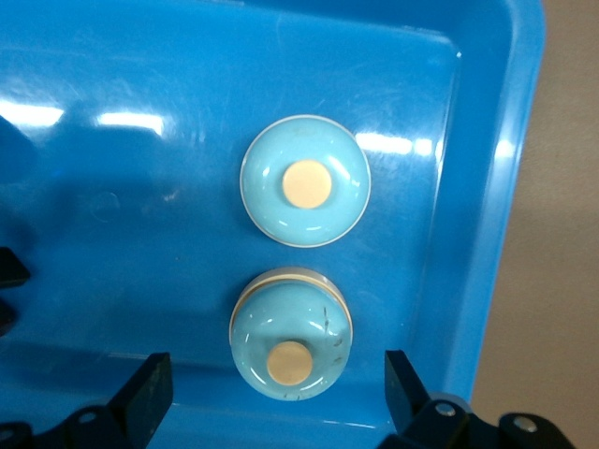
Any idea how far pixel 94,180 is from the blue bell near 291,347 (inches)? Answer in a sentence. My estimate is 5.2 inches.
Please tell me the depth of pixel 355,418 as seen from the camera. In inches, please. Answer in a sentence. That's 8.2 inches.
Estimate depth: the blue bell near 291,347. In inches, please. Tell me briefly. Somewhere near 6.2 inches.
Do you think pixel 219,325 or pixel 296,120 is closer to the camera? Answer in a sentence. The nearer one is pixel 296,120.
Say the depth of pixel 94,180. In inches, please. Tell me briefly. Close to 7.3 inches.
